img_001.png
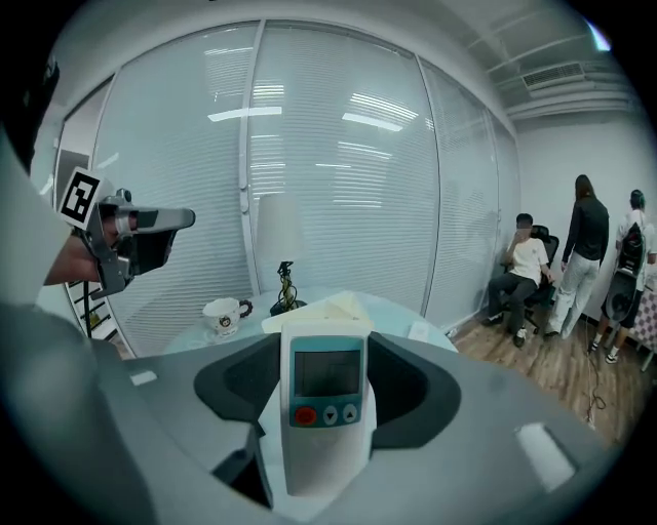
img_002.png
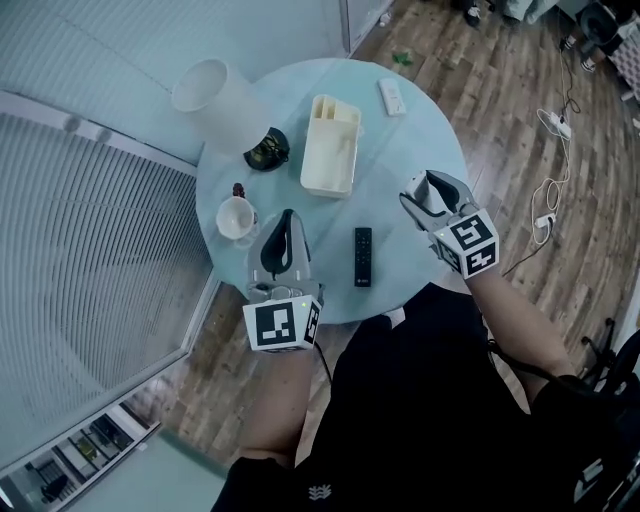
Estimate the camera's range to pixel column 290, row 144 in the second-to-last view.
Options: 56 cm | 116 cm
56 cm

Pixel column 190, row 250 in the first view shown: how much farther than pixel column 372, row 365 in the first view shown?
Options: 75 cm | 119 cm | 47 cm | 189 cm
47 cm

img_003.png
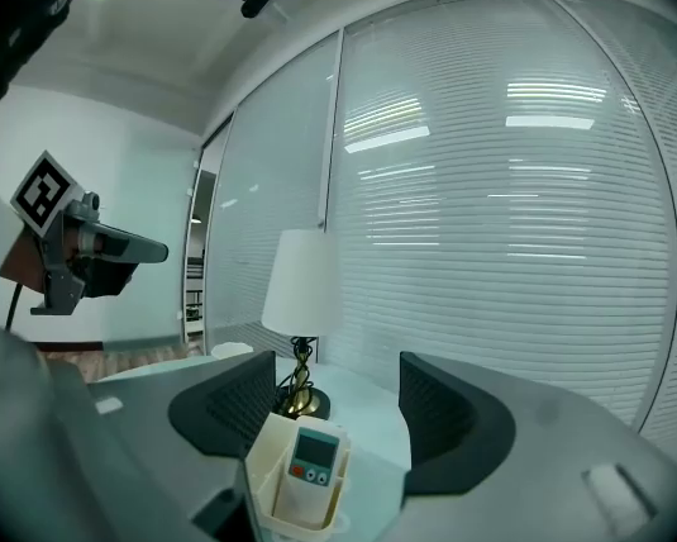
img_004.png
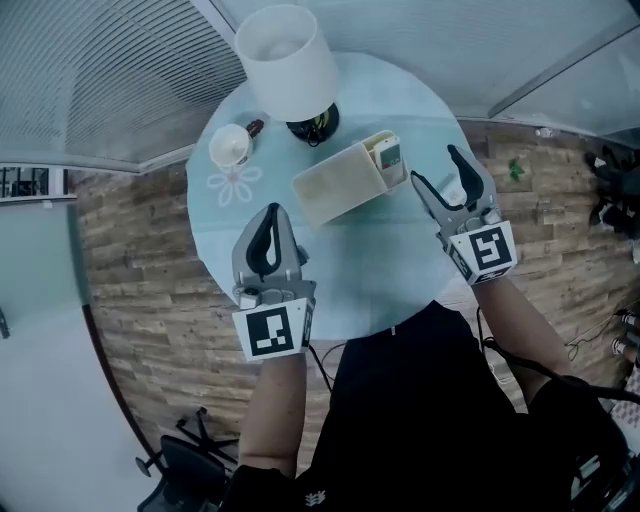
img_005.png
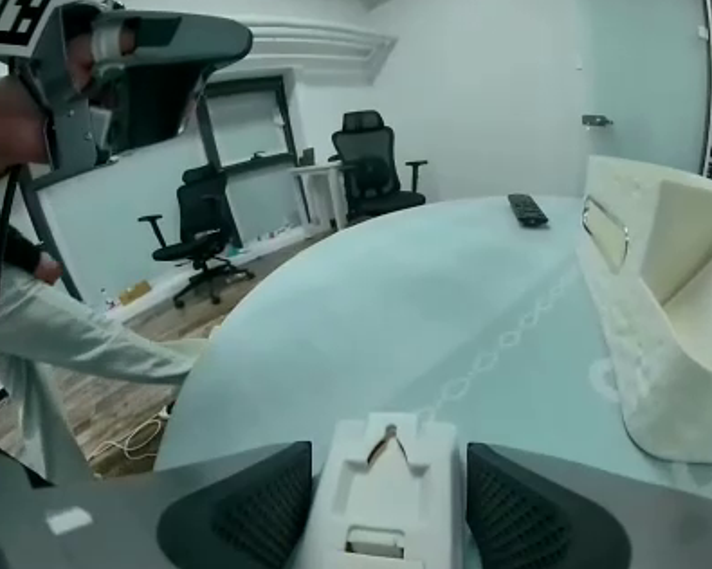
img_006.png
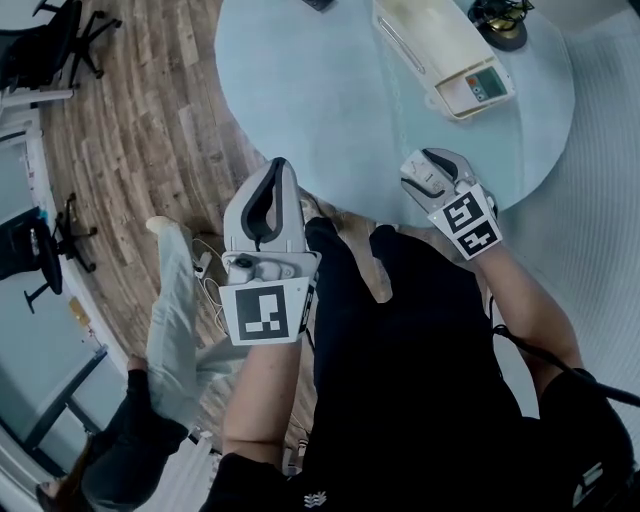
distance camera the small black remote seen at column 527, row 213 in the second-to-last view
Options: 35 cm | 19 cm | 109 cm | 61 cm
35 cm

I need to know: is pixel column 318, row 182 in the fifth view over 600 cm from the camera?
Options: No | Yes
No

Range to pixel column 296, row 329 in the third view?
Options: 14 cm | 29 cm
29 cm

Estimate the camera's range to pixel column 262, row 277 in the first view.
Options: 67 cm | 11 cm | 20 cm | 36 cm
67 cm

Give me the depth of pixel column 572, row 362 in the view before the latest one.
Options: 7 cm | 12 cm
12 cm

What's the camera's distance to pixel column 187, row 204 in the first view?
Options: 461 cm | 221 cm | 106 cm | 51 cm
51 cm

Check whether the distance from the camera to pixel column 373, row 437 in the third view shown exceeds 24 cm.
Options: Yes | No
Yes

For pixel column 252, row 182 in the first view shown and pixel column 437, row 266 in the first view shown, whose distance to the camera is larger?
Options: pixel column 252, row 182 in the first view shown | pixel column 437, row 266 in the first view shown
pixel column 437, row 266 in the first view shown

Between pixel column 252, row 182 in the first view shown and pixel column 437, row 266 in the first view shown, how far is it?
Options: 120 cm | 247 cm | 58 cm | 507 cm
120 cm

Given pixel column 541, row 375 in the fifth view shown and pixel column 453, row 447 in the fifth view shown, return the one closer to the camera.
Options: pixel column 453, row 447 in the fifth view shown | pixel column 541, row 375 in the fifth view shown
pixel column 453, row 447 in the fifth view shown

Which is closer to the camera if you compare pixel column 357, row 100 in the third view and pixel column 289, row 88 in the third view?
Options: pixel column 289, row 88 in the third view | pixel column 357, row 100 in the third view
pixel column 357, row 100 in the third view

